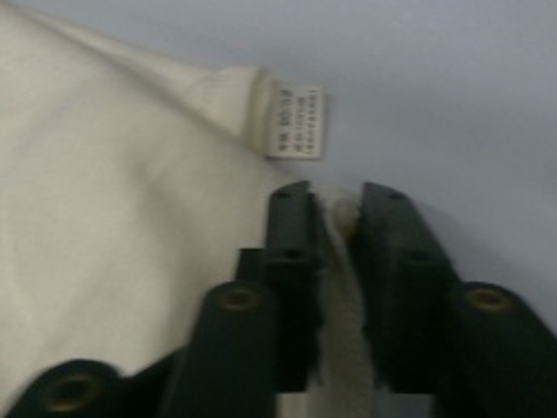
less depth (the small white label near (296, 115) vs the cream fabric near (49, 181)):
The cream fabric
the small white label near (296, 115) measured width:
1.4 cm
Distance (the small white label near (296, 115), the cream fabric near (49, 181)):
6.0 cm
